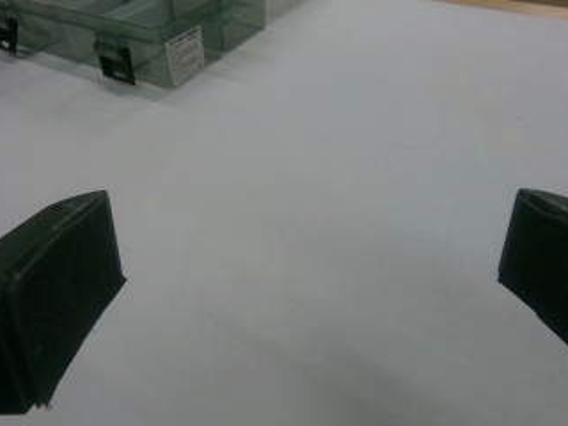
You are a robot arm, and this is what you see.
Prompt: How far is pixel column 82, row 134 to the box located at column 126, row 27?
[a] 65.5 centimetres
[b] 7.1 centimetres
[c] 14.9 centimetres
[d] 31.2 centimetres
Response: [b] 7.1 centimetres

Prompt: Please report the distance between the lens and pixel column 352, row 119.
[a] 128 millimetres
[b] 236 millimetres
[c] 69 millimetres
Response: [b] 236 millimetres

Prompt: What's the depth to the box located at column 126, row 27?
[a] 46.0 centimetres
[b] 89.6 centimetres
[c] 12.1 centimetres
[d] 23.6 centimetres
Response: [d] 23.6 centimetres

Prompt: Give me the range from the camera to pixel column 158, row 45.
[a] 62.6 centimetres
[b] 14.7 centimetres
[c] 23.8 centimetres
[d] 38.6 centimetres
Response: [c] 23.8 centimetres

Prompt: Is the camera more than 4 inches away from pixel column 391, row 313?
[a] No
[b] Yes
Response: [b] Yes

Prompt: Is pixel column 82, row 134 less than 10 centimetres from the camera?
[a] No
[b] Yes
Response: [a] No

